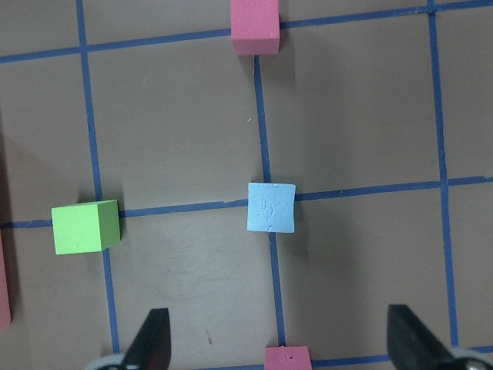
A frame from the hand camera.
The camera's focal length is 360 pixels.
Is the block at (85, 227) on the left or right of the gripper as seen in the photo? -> It's left for the block at (85, 227).
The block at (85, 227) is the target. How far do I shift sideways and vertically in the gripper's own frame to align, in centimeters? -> Move the gripper 22.0 centimeters left and 2.6 centimeters down.
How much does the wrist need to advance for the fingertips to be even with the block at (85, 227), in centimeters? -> Roughly 28.6 centimeters ahead of the tips.
